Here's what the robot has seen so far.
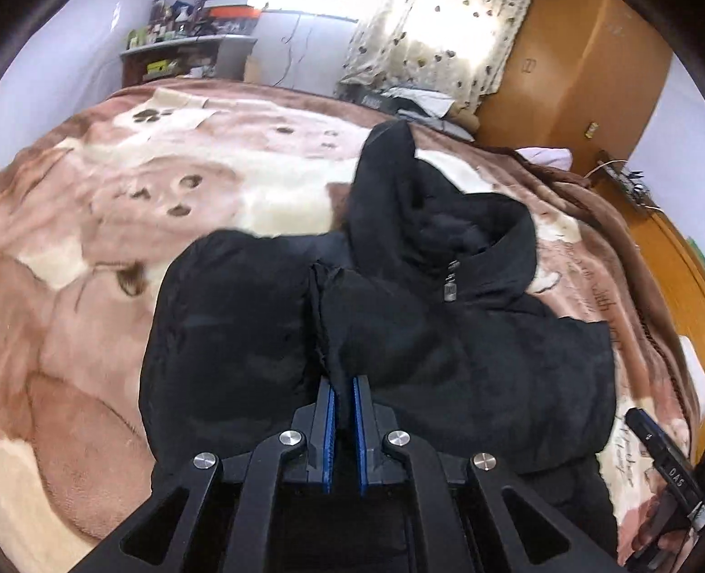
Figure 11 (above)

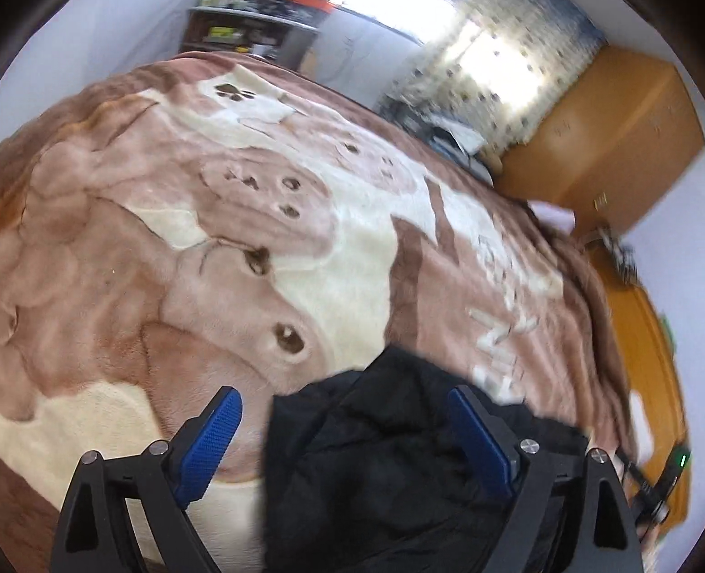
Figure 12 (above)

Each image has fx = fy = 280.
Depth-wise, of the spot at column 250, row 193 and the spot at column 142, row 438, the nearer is the spot at column 142, row 438.
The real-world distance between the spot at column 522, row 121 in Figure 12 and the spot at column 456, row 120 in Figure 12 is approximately 0.445 m.
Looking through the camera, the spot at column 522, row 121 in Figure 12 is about 1.310 m away.
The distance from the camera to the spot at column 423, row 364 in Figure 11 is 0.156 m.
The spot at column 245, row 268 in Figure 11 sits 0.175 m from the camera.
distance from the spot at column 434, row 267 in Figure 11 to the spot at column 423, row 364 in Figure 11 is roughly 0.156 m
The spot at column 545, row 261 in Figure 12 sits 0.874 m from the camera.
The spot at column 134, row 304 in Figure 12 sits 0.228 m from the camera.
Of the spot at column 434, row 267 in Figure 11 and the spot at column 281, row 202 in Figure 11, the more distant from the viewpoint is the spot at column 281, row 202 in Figure 11.
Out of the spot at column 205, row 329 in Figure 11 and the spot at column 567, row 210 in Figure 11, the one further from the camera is the spot at column 567, row 210 in Figure 11.
